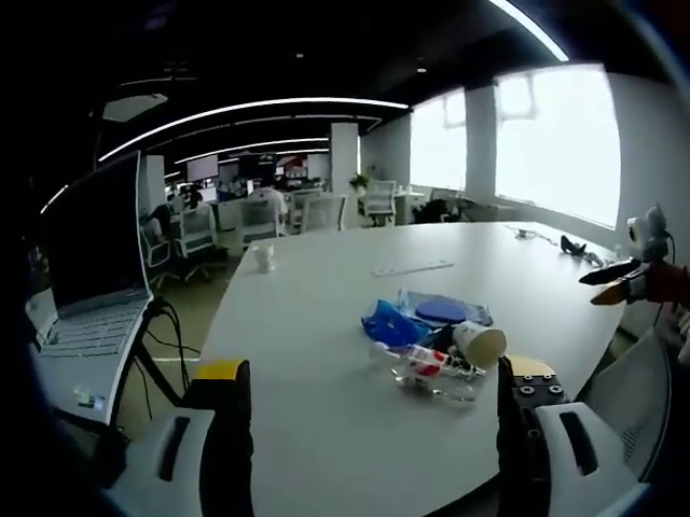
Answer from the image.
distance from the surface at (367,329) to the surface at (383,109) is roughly 575cm
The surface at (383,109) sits 461cm from the camera.
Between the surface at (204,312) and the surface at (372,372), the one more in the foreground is the surface at (372,372).
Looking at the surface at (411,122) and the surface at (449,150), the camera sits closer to the surface at (449,150).
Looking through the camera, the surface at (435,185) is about 388cm away.
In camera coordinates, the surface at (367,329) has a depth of 43cm.
